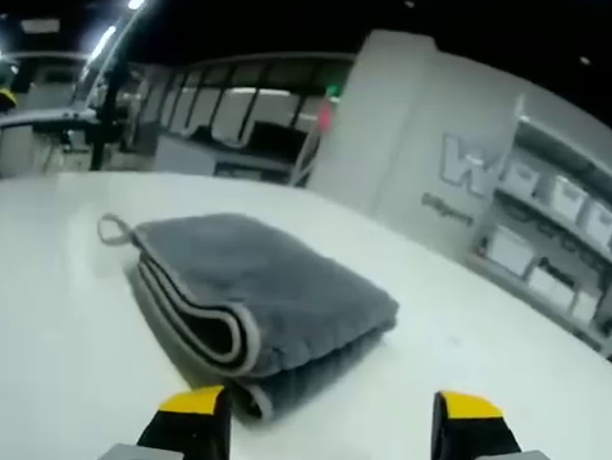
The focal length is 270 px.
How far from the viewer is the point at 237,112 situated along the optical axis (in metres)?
4.13

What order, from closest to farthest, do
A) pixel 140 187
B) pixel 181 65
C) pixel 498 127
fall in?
pixel 140 187, pixel 498 127, pixel 181 65

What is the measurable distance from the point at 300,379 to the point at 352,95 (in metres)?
2.81

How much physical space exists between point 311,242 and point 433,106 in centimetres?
248.2

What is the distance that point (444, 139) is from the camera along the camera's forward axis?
222.7cm

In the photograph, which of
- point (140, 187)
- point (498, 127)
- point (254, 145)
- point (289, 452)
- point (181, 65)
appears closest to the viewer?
point (289, 452)

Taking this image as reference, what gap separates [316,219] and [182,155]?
199.3 centimetres

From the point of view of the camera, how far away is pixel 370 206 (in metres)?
2.51

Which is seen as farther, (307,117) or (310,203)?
(307,117)

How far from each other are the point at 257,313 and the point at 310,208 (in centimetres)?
64.6

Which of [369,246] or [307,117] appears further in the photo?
[307,117]

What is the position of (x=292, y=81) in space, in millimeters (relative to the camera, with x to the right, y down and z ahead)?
(-227, -2230, 3621)

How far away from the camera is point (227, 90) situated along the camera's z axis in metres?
4.24

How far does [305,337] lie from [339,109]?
2779mm

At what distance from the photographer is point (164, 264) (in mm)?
155

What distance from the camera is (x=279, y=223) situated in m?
0.51

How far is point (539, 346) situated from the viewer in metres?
0.34

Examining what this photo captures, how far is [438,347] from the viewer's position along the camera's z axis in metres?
0.25

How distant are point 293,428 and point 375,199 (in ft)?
8.17

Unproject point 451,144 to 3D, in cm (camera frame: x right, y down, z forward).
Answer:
(132.9, -85.1, 220.3)

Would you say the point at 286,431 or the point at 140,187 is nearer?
the point at 286,431

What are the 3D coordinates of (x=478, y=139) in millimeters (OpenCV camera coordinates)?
(1566, -913, 2071)

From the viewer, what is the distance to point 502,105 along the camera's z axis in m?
1.90
